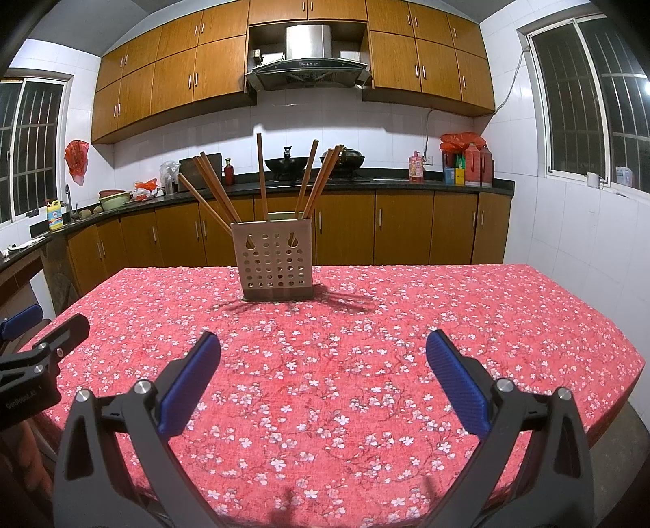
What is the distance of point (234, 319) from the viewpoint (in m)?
0.373

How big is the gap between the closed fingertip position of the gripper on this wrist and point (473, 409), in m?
0.084

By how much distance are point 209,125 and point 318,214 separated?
52.86 inches

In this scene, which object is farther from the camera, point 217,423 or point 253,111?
point 253,111

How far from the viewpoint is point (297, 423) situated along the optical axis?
0.204 m

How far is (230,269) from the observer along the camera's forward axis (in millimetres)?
563

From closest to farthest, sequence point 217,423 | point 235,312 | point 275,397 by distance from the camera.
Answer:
point 217,423, point 275,397, point 235,312

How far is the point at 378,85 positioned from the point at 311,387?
187.7 centimetres

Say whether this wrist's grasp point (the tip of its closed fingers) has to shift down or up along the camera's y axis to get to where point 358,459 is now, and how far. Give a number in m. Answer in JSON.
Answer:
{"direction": "down", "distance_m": 0.131}

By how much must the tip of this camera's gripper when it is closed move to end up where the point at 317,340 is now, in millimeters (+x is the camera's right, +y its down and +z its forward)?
(-10, 67, 199)

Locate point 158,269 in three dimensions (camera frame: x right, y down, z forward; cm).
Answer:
(-44.9, 1.4, 57.1)

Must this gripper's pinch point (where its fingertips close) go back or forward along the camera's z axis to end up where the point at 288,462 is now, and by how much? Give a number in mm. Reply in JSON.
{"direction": "forward", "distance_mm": 32}

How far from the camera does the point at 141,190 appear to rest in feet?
5.737

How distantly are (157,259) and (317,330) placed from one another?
5.657ft

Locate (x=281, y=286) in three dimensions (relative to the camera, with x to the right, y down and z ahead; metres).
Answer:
(-0.074, 0.038, 0.428)

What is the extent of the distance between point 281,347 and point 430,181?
1906mm

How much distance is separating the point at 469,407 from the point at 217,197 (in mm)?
392

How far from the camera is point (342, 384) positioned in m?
0.253

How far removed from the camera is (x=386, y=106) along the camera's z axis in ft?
5.865

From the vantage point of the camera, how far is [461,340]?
30.3 centimetres

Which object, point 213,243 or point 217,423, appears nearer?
point 217,423

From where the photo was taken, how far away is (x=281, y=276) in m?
0.425

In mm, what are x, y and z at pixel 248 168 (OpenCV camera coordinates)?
(-639, -810, 1921)

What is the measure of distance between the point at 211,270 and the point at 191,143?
1881 mm

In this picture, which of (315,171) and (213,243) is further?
(315,171)

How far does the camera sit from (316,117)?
1.809 m

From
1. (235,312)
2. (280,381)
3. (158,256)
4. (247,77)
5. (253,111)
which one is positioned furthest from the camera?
(253,111)
